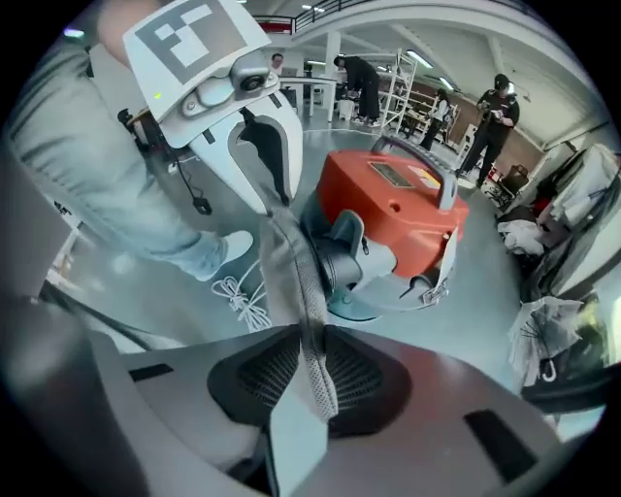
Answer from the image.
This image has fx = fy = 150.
(1) Which of pixel (337, 336) or pixel (402, 315) is the shorter distance from the camera? Return JSON.
Solution: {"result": "pixel (337, 336)"}
(2) Can you tell how far pixel (212, 278) is from the camera (inches)? A rough figure will do. Return JSON.
Solution: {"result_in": 20}
(3) From this vantage point, how far off is pixel (372, 254) (inches)? A rough figure will do. Return JSON.
Solution: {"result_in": 5}
(4) what depth is pixel (222, 147) at
In inches, please. A rough figure will do. Return JSON.
Solution: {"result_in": 4}
(5) What's the depth to pixel (287, 146) (inches)? A rough figure will do. Return JSON.
Solution: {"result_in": 5}
